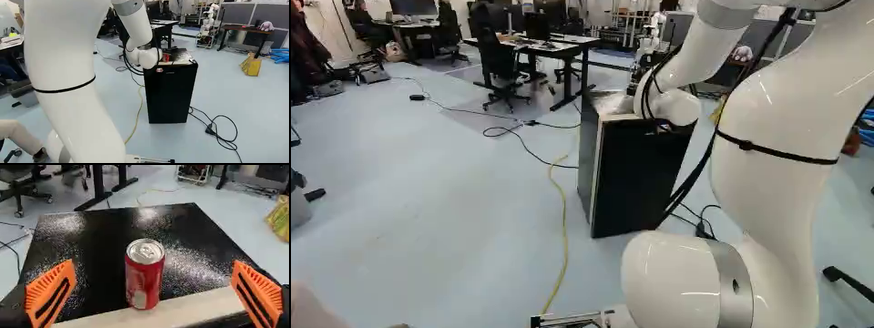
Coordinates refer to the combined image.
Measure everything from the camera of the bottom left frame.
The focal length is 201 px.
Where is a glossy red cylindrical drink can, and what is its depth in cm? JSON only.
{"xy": [145, 277], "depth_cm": 28.0}
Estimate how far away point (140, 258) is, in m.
0.28
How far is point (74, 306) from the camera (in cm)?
31.8
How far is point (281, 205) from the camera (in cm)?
208.4
